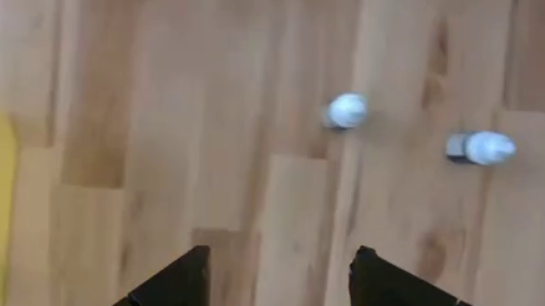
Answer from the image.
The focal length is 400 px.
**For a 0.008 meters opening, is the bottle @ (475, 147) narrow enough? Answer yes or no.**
no

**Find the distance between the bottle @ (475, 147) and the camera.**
0.218 meters

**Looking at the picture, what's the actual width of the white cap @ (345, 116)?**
0.022 meters

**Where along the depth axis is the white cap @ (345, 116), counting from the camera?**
0.211 meters

